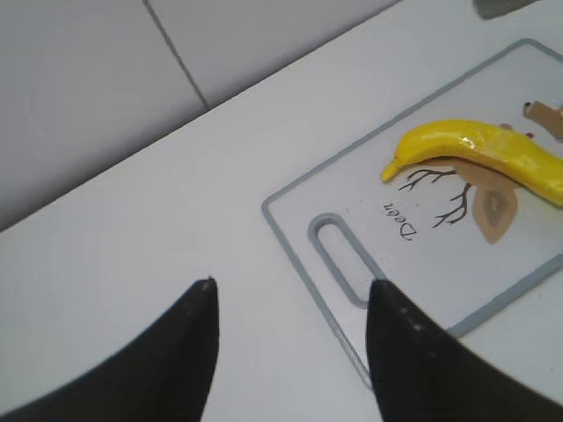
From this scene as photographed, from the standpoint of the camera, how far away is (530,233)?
0.387 meters

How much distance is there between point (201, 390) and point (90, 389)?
0.039 metres

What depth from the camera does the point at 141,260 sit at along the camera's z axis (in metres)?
0.508

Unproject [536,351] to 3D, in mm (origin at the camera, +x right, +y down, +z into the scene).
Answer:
(198, 120, 342)

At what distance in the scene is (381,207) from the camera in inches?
17.48

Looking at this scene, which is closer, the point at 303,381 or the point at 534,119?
the point at 303,381

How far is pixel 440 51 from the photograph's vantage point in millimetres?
541

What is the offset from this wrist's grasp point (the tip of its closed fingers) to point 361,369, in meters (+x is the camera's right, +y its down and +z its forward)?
(0.064, 0.114, 0.250)

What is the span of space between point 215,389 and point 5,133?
40.5 centimetres

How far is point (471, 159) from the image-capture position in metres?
0.432

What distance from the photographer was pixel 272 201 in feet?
1.607

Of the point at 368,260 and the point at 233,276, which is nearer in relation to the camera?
the point at 368,260

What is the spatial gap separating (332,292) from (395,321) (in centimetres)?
32.6

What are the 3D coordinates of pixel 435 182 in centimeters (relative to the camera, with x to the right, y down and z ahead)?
(15.5, -1.6, 44.0)

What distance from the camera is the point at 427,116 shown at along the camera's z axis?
0.490 metres

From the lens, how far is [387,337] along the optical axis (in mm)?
99

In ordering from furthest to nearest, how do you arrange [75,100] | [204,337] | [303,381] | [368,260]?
[75,100], [368,260], [303,381], [204,337]

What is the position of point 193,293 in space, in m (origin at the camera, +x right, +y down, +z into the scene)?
(-0.022, 0.023, 0.107)

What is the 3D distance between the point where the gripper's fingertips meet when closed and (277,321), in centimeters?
31.1

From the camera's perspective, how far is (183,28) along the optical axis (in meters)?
0.542

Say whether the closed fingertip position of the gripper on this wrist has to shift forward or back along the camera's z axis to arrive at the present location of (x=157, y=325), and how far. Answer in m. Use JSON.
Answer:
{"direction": "back", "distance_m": 0.029}

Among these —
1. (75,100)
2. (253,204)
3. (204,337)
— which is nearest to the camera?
(204,337)

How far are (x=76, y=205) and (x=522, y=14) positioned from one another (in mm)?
621

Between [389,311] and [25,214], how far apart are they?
26.26 inches

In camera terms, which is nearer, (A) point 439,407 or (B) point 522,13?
(A) point 439,407

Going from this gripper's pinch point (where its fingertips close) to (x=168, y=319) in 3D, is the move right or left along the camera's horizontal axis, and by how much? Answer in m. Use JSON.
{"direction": "left", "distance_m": 0.027}

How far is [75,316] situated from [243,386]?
0.225 metres
